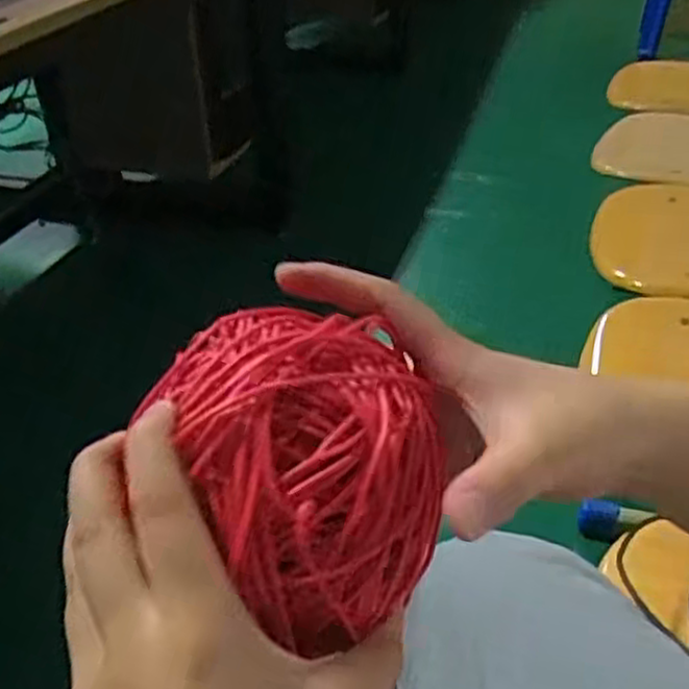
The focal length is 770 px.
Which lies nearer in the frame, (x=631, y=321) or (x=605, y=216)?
(x=631, y=321)

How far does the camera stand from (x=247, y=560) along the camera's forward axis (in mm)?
240

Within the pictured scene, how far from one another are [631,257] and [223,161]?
1.220 m

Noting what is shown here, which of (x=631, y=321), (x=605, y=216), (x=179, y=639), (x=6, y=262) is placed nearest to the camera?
(x=179, y=639)

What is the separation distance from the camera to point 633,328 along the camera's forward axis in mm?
1027

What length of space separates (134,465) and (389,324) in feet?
0.366

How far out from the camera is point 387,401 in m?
0.265

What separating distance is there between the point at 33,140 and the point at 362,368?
7.655 ft

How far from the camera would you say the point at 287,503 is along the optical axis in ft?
0.783

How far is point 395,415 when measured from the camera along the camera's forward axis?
0.881 ft

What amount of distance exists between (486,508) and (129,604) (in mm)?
109

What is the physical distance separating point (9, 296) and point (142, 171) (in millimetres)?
556

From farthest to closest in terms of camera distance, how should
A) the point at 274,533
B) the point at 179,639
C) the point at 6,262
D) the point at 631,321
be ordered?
the point at 6,262
the point at 631,321
the point at 274,533
the point at 179,639

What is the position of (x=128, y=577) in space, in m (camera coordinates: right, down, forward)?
(-0.064, 0.069, 0.232)

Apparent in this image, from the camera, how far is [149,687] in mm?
215

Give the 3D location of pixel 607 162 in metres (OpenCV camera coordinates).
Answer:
(0.522, -0.363, 1.522)

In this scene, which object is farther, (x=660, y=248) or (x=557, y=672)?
(x=660, y=248)

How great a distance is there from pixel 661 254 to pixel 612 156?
0.291 meters

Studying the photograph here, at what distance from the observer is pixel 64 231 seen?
7.815 feet

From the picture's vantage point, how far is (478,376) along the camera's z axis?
11.61 inches

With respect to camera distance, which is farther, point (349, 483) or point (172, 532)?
point (349, 483)

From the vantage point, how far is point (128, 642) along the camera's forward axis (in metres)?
0.223

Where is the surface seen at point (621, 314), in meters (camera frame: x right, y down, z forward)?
(0.374, -0.041, 1.041)
